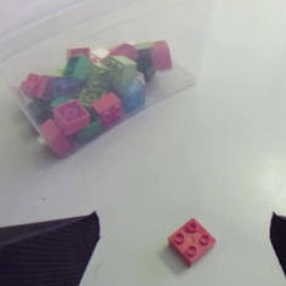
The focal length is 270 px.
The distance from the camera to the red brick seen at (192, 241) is 230 mm.
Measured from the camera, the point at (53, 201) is 292 mm away.
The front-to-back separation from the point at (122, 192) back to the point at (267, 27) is 199 mm.
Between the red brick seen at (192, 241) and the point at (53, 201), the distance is 157 mm.
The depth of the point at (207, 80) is 392 mm.
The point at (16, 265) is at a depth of 57 mm.
